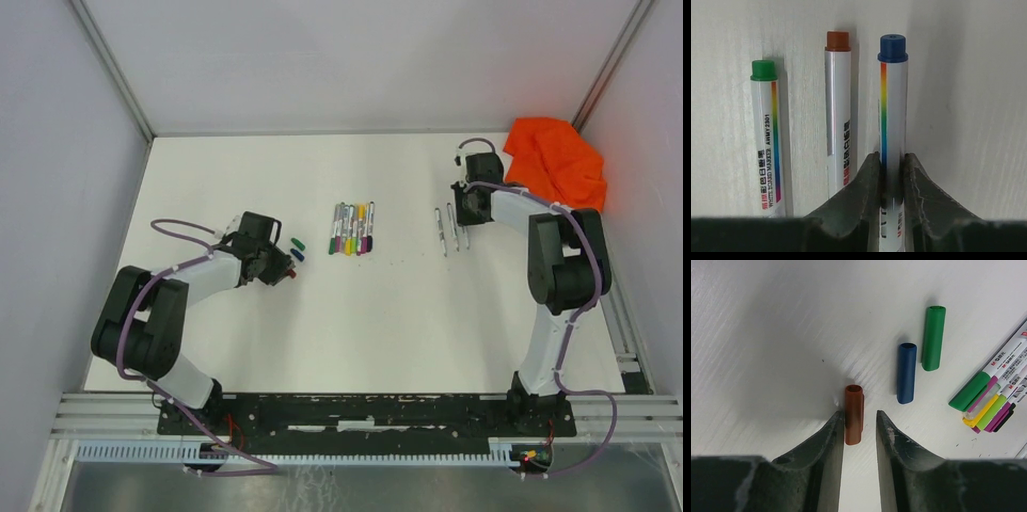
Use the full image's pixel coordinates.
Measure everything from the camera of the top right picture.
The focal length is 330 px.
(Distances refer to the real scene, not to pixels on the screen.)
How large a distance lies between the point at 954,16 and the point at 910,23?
19mm

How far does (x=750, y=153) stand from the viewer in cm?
16.1

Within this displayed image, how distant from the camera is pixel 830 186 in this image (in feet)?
0.51

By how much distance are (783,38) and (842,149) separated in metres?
0.05

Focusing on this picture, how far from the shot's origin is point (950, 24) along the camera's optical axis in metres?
0.13

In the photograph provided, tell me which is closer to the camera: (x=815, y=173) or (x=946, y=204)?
(x=946, y=204)

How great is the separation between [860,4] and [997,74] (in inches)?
2.62

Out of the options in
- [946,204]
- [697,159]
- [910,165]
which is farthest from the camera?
[697,159]

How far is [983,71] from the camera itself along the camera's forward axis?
0.454ft

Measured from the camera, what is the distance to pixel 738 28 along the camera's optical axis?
0.471ft

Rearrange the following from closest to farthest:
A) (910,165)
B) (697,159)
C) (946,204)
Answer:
(946,204) < (910,165) < (697,159)

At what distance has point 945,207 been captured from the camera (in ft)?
0.27

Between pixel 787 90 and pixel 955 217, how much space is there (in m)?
0.10

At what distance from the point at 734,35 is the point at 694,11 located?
1.8cm

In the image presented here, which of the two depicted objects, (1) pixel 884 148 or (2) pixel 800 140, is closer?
(1) pixel 884 148

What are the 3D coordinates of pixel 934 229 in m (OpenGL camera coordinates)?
(0.016, -0.022, -0.067)

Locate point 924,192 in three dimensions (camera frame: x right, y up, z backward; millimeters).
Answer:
(20, -20, -95)

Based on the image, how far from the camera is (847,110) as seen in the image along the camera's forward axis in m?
0.14

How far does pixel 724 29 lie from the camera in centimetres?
14.4

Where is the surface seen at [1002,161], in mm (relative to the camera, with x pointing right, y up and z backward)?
(69, -17, -150)

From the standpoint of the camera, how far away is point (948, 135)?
0.15m

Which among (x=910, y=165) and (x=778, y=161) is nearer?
(x=910, y=165)
